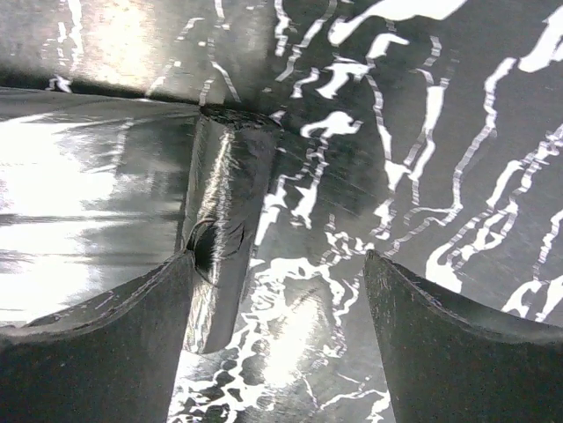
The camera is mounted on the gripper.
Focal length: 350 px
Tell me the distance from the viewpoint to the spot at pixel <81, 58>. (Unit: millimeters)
135

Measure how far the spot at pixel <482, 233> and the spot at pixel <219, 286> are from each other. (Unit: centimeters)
12.8

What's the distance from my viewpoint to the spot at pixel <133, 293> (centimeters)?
9.6

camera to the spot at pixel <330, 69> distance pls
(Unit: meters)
0.134

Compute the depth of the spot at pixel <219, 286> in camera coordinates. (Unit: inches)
5.6

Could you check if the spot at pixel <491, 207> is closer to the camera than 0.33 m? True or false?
True

